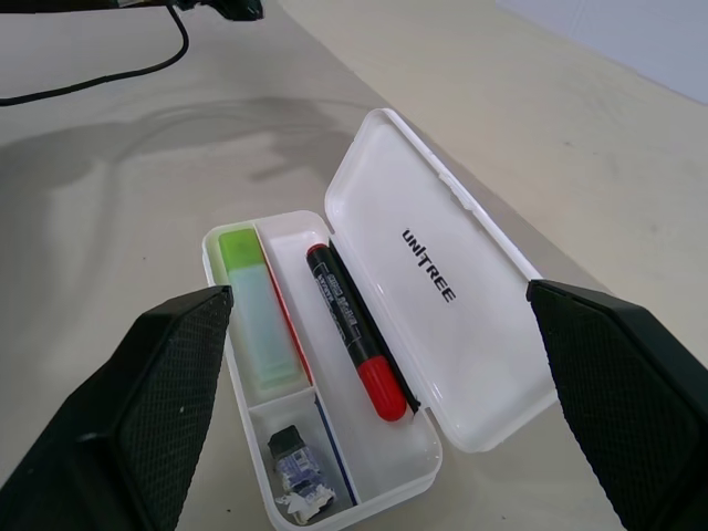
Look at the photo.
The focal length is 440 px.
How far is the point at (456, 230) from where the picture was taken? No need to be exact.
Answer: 21 centimeters
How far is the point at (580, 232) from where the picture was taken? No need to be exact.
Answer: 34 centimeters
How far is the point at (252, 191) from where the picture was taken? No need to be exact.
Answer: 35 centimeters
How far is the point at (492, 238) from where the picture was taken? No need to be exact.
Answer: 19 centimeters
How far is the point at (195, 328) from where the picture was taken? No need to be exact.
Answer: 8 centimeters
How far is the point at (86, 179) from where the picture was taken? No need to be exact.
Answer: 35 centimeters
